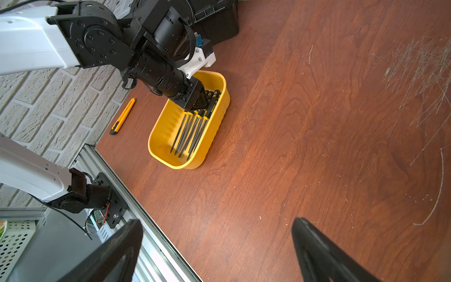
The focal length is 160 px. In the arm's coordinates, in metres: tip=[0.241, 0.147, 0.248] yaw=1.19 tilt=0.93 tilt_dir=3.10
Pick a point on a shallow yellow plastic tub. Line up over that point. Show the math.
Shallow yellow plastic tub: at (163, 133)
Going straight down, the gripper lands at: (270, 216)
Offset right in the image ≈ -0.270 m
Offset up in the image ≈ 0.197 m
Image right, in the arm's axes = (cos(yaw), sin(yaw)) = (cos(1.19), sin(1.19)) = (0.372, 0.928)
Image up, in the arm's axes = (-sin(yaw), cos(yaw)) = (-0.928, 0.372)
Move = offset right * image right + offset up * image up = -0.270 * (0.372, 0.928) + 0.197 * (-0.928, 0.372) = (-0.283, -0.177) m
Goal = tip + move = (0.241, 0.147) + (-0.283, -0.177) = (-0.042, -0.030) m
Distance to move = sqrt((-0.283)^2 + (-0.177)^2) = 0.334 m
Lined up before moving (within 0.02 m)? 0.334 >= 0.02, so no
